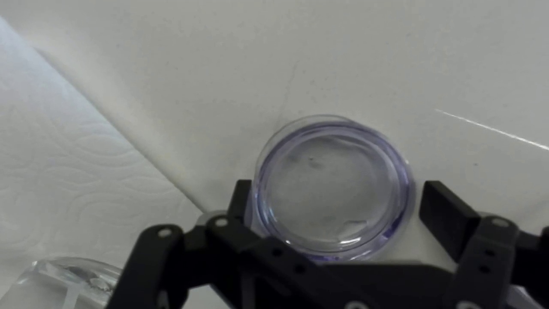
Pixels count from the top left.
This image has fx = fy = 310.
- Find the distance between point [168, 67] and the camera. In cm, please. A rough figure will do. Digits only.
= 15
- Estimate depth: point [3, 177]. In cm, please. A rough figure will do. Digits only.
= 17
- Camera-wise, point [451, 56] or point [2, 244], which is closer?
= point [451, 56]
